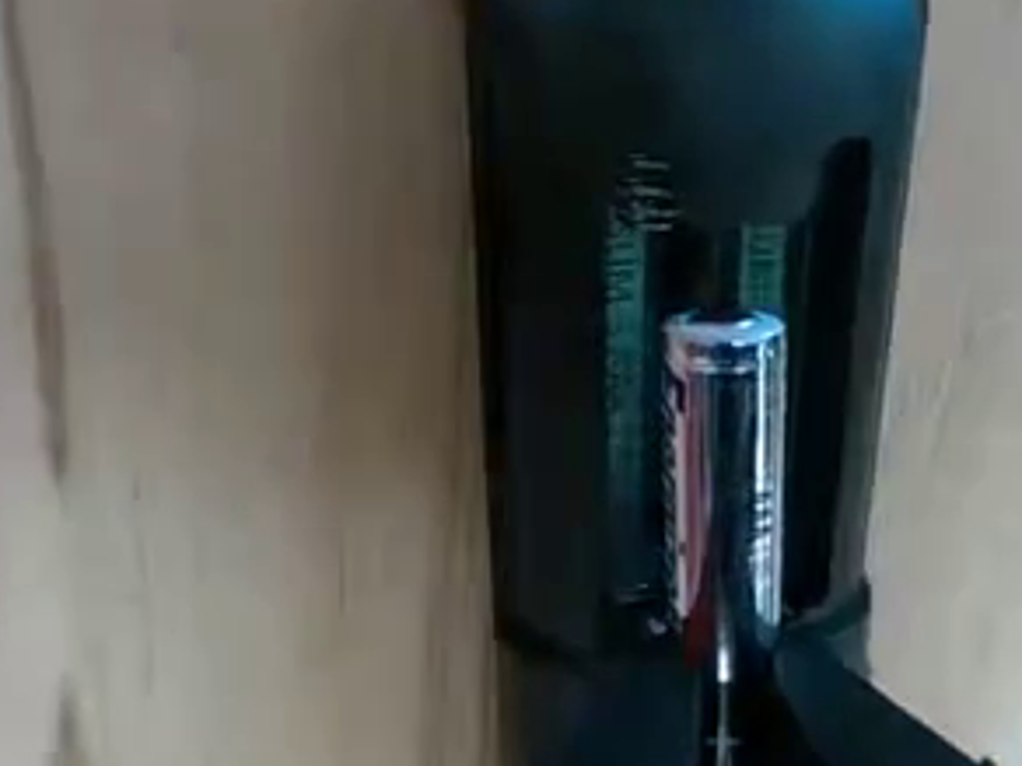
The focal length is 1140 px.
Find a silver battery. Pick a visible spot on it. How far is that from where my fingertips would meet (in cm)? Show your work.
Where the fingertips would meet: pixel (733, 693), depth ≈ 11.0 cm
Silver battery: pixel (726, 348), depth ≈ 9.5 cm
Forward = object depth - fingertip depth = 9.5 - 11.0 = -1.5 cm
Right of the fingertips ≈ -0.2 cm
Down from the fingertips ≈ -3.1 cm
Total distance = sqrt(forward^2 + right^2 + down^2) = sqrt((-1.5)^2 + (-0.2)^2 + (-3.1)^2) = 3.4 cm
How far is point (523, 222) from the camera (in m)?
0.096
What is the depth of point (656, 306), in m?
0.097
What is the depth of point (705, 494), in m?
0.099
